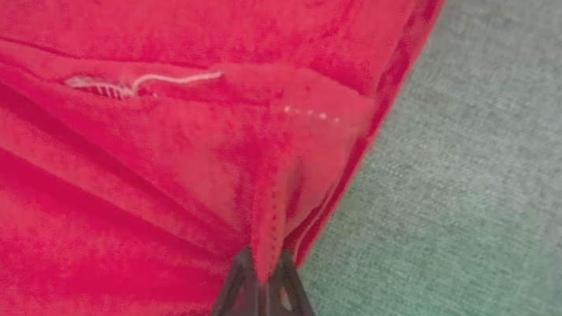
- estimated depth of the spot at pixel column 503, row 128: 100 mm
- d(the spot at pixel column 529, row 86, the spot at pixel column 348, row 301): 70 mm
- the spot at pixel column 436, row 10 z-depth: 102 mm
- the spot at pixel column 473, row 49 depth from viewpoint: 103 mm
- Distance (the spot at pixel column 382, row 49, the spot at pixel column 436, row 10): 20 mm
- range to the spot at pixel column 529, row 86: 101 mm
